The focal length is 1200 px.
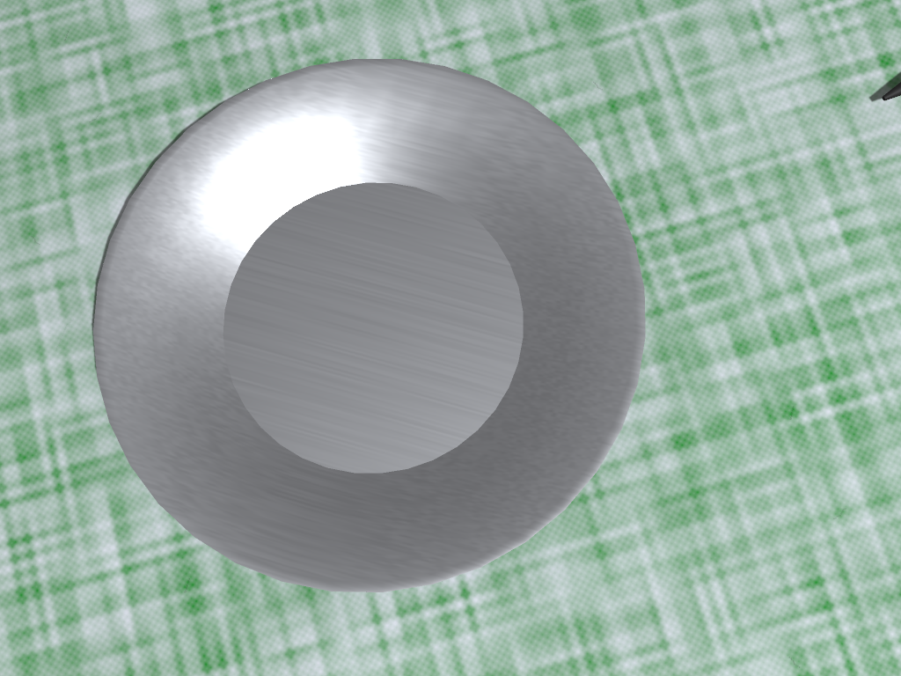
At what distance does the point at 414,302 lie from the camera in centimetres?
40.5

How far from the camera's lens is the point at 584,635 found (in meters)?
0.380

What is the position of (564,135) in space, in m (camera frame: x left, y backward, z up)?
(-0.038, -0.401, 0.068)

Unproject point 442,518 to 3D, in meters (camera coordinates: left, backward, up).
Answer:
(0.003, -0.378, -0.057)

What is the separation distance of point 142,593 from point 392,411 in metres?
0.100

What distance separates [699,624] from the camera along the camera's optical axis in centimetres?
38.0

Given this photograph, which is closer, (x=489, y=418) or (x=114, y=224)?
(x=489, y=418)

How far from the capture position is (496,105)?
406 mm

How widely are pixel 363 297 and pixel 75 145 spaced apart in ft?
0.395

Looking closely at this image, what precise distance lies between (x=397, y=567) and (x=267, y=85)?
16.8cm

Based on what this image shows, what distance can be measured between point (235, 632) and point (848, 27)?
11.72 inches

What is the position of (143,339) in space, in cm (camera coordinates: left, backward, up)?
(10.1, -39.4, 0.0)

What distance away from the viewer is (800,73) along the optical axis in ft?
1.395

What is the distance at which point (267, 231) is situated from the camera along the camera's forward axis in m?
0.414

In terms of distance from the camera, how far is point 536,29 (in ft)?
1.421

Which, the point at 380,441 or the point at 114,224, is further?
the point at 114,224

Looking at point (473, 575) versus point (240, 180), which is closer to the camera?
point (473, 575)

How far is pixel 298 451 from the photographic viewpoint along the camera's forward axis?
0.394m

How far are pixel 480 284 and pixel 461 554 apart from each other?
0.093 m

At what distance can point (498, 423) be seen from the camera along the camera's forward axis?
1.286 feet
